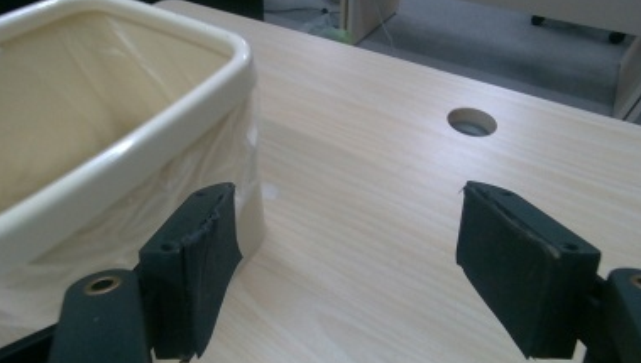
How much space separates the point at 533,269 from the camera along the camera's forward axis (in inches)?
2.80

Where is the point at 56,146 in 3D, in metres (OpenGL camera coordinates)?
(-0.190, 0.026, -0.258)

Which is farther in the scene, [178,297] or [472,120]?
[472,120]

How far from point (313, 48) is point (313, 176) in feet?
0.796

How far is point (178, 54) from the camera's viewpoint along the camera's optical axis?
226 mm

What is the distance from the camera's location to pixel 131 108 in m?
0.281

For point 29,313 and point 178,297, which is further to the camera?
point 29,313

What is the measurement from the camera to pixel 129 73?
26.1 cm

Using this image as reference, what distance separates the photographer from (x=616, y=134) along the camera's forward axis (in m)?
0.372

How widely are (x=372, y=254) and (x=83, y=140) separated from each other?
0.768 feet

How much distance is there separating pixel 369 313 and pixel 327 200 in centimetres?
10.1

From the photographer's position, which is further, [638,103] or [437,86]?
[638,103]

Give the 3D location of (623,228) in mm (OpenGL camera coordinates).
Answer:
(238, -37, -292)

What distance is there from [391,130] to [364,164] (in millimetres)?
59

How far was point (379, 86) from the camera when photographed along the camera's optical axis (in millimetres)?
430

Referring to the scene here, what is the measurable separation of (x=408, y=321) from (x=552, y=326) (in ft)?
0.598

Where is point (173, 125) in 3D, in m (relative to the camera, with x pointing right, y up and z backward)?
(-0.060, 0.023, -0.149)

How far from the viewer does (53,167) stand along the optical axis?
26.2cm

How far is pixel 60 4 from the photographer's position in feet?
0.740

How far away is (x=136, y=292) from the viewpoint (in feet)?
0.197

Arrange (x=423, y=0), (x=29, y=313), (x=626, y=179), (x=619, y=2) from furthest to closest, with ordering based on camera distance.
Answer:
(x=423, y=0), (x=619, y=2), (x=626, y=179), (x=29, y=313)

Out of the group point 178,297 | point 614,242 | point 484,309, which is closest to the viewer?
point 178,297

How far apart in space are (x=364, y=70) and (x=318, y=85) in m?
0.066
